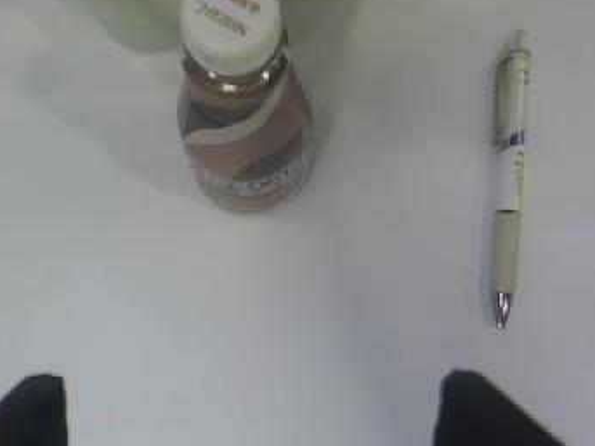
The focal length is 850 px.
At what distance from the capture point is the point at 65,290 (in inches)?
16.01

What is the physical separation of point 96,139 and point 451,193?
0.179m

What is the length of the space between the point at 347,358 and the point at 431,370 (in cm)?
3.8

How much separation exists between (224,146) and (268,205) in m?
0.075

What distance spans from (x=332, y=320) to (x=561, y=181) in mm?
130

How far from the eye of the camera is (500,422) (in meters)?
0.103

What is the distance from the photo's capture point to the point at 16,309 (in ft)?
1.326

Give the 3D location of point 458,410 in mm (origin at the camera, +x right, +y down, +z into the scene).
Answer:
(20, 23, 108)

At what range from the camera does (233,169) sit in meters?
0.343

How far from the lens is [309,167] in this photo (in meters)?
0.394

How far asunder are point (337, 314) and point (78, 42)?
0.637 feet

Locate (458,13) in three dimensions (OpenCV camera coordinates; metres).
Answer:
(0.082, -0.108, 0.445)

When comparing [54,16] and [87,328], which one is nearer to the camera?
[87,328]

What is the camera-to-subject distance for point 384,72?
0.437m

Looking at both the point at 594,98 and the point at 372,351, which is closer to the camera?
the point at 372,351

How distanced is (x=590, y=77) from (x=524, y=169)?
59 millimetres

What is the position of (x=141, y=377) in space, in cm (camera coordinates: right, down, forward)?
(-7.3, 7.3, 39.8)

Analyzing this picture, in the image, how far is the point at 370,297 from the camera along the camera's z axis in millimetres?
409

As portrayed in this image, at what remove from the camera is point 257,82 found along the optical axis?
28.8 cm

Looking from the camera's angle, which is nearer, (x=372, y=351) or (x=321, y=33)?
(x=372, y=351)

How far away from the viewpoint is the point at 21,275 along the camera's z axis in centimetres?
40.8
